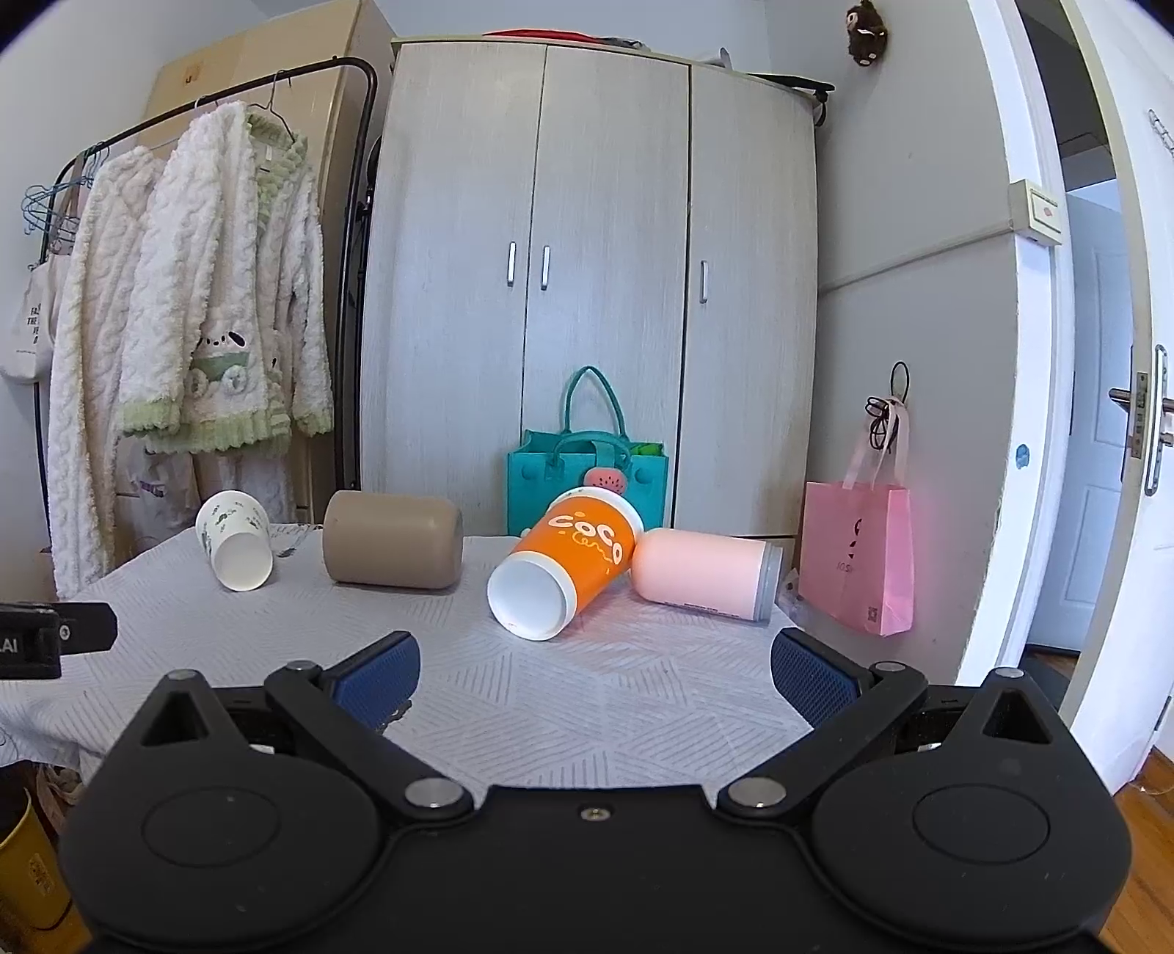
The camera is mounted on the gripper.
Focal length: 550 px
Query: So to get the pink paper bag located at x=859, y=558 to the pink cup located at x=705, y=576, are we moving it closer to the camera or farther from the camera?
Result: Closer.
Query: What depth direction, closer to the camera or farther from it, takes the pink paper bag located at x=859, y=558 to the tan cylinder cup located at x=393, y=539?
Result: Closer.
Query: With the gripper fingers opening to 0.1 m, is the tan cylinder cup located at x=393, y=539 narrow enough to fit between them? Reply YES or NO.
Result: YES.
Query: is the pink cup located at x=705, y=576 left or right of the tan cylinder cup located at x=393, y=539 in this picture?
Result: Right.
Query: For a robot that picked up the pink paper bag located at x=859, y=558, which way would it carry it to reach the tan cylinder cup located at x=393, y=539, left or right in the frame?
Result: Left.
Query: Is the pink cup located at x=705, y=576 narrow enough for a 0.088 m grip? Reply YES or NO.
Result: YES.
